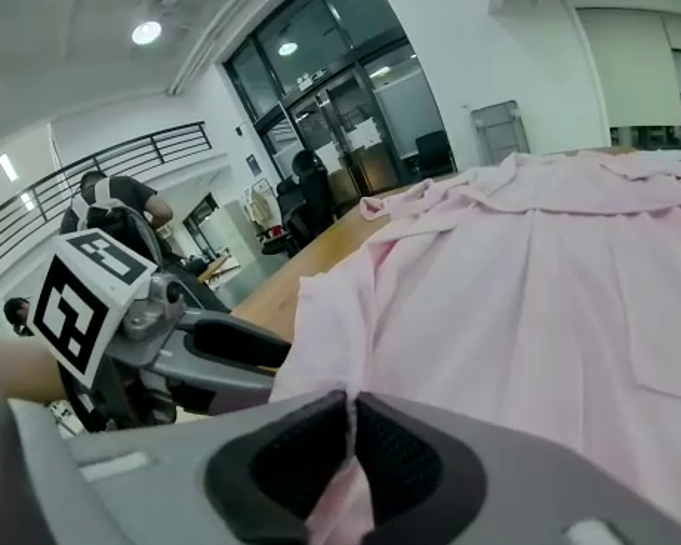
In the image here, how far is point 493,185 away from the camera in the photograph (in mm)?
339

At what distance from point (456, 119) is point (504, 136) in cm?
72.6

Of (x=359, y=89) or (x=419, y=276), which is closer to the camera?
(x=419, y=276)

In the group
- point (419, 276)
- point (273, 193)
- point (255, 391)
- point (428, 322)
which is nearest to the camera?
point (255, 391)

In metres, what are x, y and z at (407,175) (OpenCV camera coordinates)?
(1.217, -1.790, 3.827)

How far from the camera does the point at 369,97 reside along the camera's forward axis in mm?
3262

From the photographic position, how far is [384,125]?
3468 mm

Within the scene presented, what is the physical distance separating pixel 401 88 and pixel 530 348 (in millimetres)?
4347

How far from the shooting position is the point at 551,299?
0.133 meters

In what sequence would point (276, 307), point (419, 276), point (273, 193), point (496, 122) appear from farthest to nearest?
1. point (273, 193)
2. point (496, 122)
3. point (276, 307)
4. point (419, 276)

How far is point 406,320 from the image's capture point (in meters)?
0.196

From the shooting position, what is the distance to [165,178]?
387.0cm

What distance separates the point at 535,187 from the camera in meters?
0.288

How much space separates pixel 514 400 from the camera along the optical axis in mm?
94

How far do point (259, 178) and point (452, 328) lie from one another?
5.587 m

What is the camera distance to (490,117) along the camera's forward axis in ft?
7.821

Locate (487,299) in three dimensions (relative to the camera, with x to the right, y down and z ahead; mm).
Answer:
(126, 23, 169)

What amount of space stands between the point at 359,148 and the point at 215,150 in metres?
3.559

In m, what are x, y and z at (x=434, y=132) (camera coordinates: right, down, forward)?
(1.491, -2.286, 3.129)

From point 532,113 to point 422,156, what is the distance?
5.810 feet

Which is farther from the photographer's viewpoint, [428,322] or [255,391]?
[428,322]

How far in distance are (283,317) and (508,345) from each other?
0.933ft

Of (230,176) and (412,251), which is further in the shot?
(230,176)
